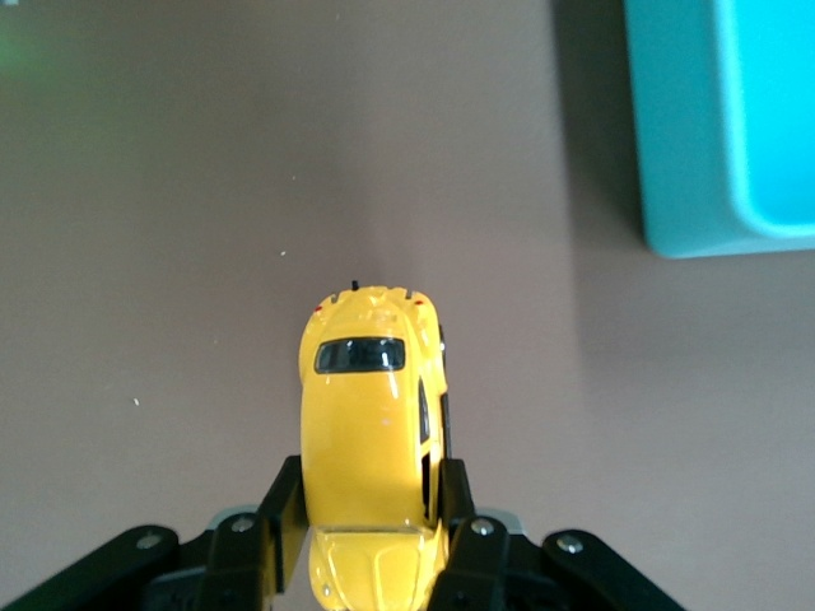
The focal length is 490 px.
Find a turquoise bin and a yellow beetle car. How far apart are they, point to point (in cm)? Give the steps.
Turquoise bin: pixel (722, 69), depth ≈ 15.2 cm
Yellow beetle car: pixel (375, 439), depth ≈ 13.4 cm
Offset across the image ≈ 15.4 cm
Depth offset = 15.2 - 13.4 = 1.8 cm
Total distance = √(offset across the image² + depth offset²) = √(15.4² + 1.8²) = 15.5 cm
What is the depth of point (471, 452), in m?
0.26
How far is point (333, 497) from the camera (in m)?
0.14
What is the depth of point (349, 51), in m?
0.28
